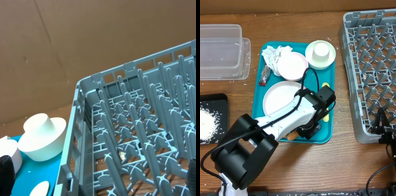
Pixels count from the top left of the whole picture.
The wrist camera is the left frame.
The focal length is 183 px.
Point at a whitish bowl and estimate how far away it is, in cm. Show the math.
Pixel: (44, 146)
Edge pixels: (36, 161), (48, 115)
Span in pixels = sqrt((48 - 36)**2 + (161 - 115)**2) = 48 px
Actual span ~ 10.4 cm
Distance from the camera = focal length * actual span / span in pixels = 183 * 10.4 / 48 = 39.6 cm
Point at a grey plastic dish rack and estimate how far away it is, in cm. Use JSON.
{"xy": [174, 111], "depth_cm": 27.1}
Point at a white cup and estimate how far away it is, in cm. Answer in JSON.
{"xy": [37, 123], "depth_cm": 40.5}
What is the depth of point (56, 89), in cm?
63.5
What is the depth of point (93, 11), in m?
0.524
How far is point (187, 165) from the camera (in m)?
0.279
